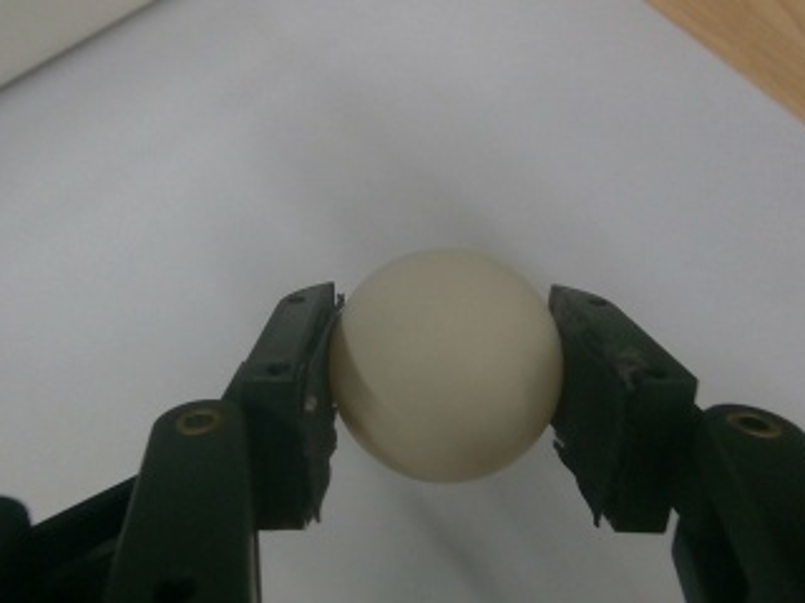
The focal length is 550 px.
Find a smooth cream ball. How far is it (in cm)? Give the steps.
Pixel: (444, 355)
Endpoints: (330, 366), (562, 366)
Size in pixels = 562 - 330 = 232 px
Actual size ≈ 3.8 cm
Distance = focal length × actual size / size in pixels = 550 × 3.8 / 232 = 9.0 cm
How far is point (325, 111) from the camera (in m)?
0.213
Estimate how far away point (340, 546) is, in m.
0.164
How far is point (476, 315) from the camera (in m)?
0.088
